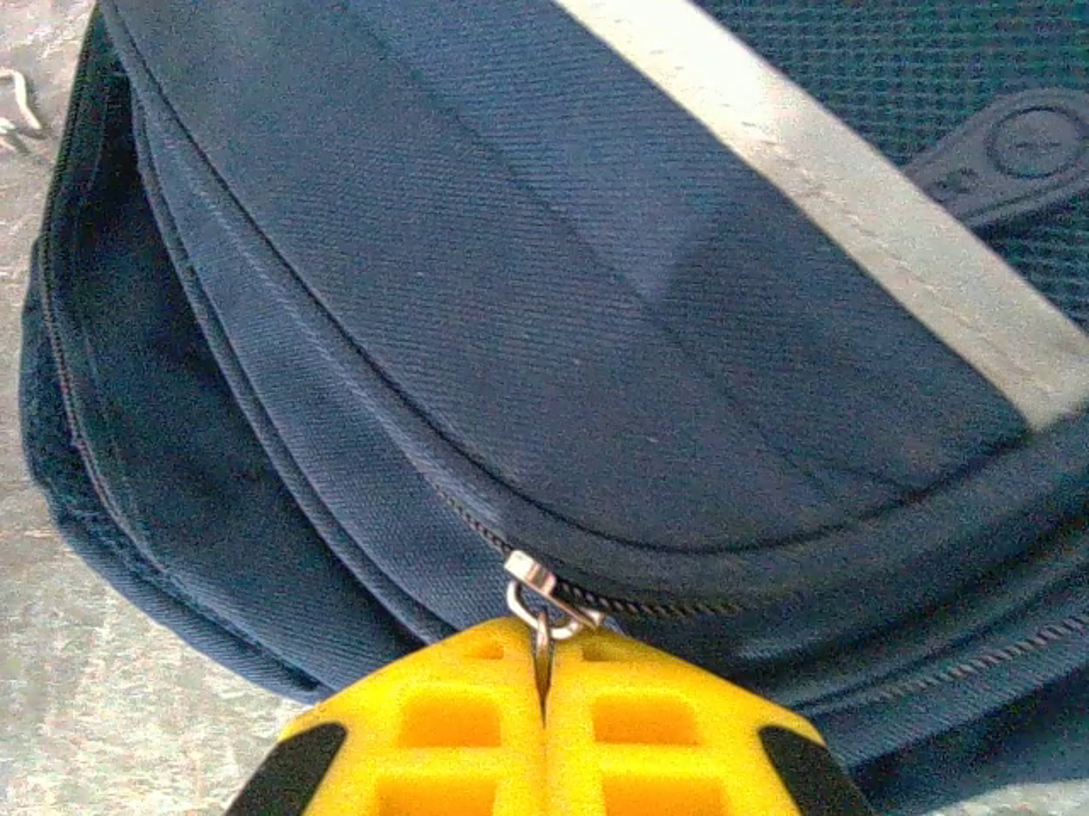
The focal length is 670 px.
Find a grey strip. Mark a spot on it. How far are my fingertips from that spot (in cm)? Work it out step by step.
Where the fingertips would meet: pixel (554, 652), depth ~ 9.3 cm
Grey strip: pixel (912, 247), depth ~ 9.1 cm
Ahead = object depth - fingertip depth = 9.1 - 9.3 = -0.2 cm
Right of the fingertips ~ 4.9 cm
Down from the fingertips ~ -5.7 cm
Total distance = sqrt(ahead**2 + right**2 + down**2) = sqrt((-0.2)**2 + 4.9**2 + (-5.7)**2) = 7.5 cm
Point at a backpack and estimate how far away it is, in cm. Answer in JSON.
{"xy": [686, 301], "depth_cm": 9.9}
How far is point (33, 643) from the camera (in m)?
0.23
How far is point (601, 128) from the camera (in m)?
0.10
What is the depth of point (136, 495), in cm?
15.6
